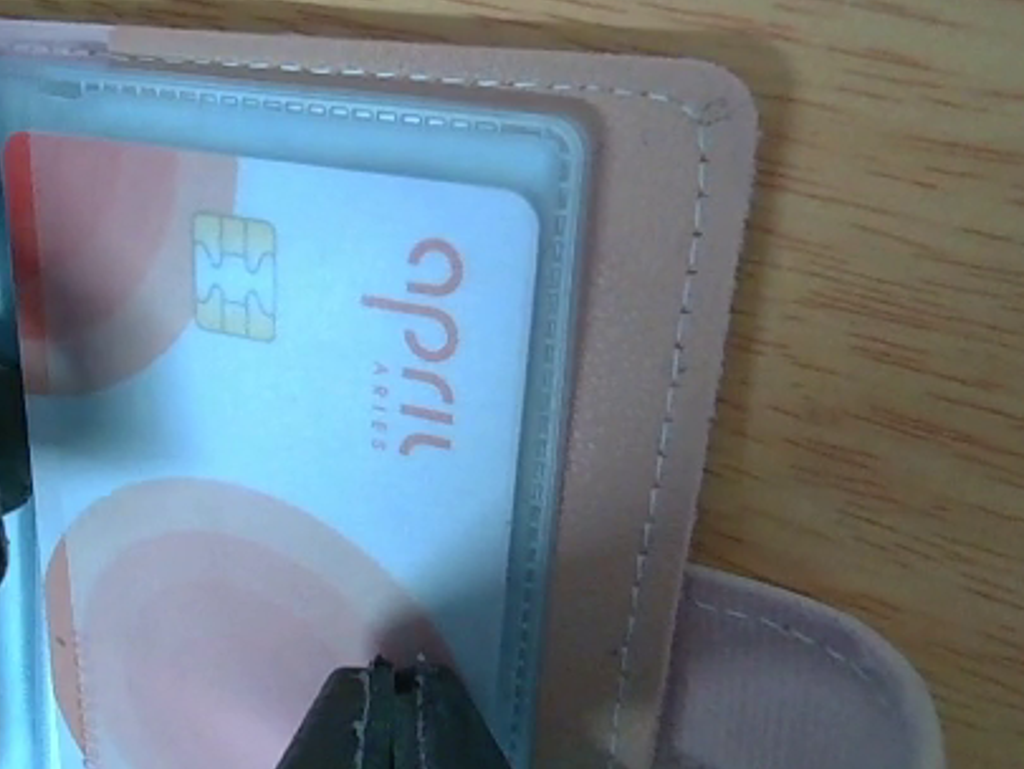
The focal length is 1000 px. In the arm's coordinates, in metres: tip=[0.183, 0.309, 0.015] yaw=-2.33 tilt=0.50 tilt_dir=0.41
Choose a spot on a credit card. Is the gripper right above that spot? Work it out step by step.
Credit card: at (274, 347)
Spot straight below the gripper: (426, 681)
Gap right in the picture ~ -0.012 m
Gap up in the picture ~ 0.036 m
Picture right, in the arm's axes = (cos(yaw), sin(yaw)) = (cos(-2.33), sin(-2.33)) = (-0.688, -0.725)
Picture up, in the arm's axes = (-sin(yaw), cos(yaw)) = (0.725, -0.688)
Move = gap right * picture right + gap up * picture up = -0.012 * (-0.688, -0.725) + 0.036 * (0.725, -0.688) = (0.034, -0.016) m
Target = tip + move = (0.183, 0.309) + (0.034, -0.016) = (0.217, 0.293) m
Length of the move = sqrt(0.034**2 + (-0.016)**2) = 0.038 m
Lined up (within 0.02 m)? 0.038 >= 0.02, so no
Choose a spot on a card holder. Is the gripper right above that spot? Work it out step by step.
Card holder: at (218, 233)
Spot straight below the gripper: (426, 681)
Gap right in the picture ~ -0.017 m
Gap up in the picture ~ 0.046 m
Picture right, in the arm's axes = (cos(yaw), sin(yaw)) = (cos(-2.33), sin(-2.33)) = (-0.688, -0.725)
Picture up, in the arm's axes = (-sin(yaw), cos(yaw)) = (0.725, -0.688)
Move = gap right * picture right + gap up * picture up = -0.017 * (-0.688, -0.725) + 0.046 * (0.725, -0.688) = (0.045, -0.019) m
Target = tip + move = (0.183, 0.309) + (0.045, -0.019) = (0.228, 0.290) m
Length of the move = sqrt(0.045**2 + (-0.019)**2) = 0.049 m
Lined up (within 0.02 m)? 0.049 >= 0.02, so no
